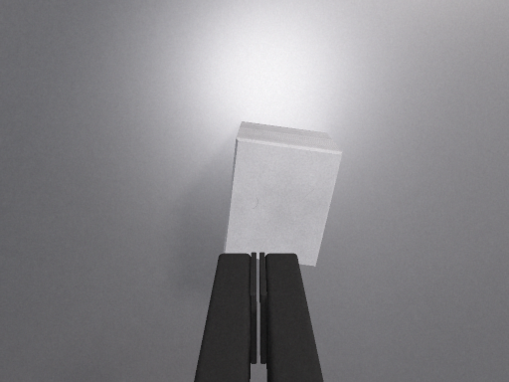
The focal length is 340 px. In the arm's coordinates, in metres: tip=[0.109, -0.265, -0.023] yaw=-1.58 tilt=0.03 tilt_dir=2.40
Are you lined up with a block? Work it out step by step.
Block: pixel (280, 191)
Spot straight below the gripper: (260, 190)
Gap right in the image ≈ 0.010 m
Gap up in the image ≈ -0.001 m
Image right, in the arm's axes = (cos(yaw), sin(yaw)) = (cos(-1.58), sin(-1.58)) = (-0.009, -1.000)
Image up, in the arm's axes = (-sin(yaw), cos(yaw)) = (1.000, -0.009)
Move = gap right · image right + gap up · image up = 0.010 · (-0.009, -1.000) + (-0.001) · (1.000, -0.009) = (-0.001, -0.010) m
Target = tip + move = (0.109, -0.265) + (-0.001, -0.010) = (0.108, -0.275) m
Length of the move = √((-0.001)² + (-0.010)²) = 0.010 m
Lined up (within 0.02 m)? 0.010 < 0.02, so yes
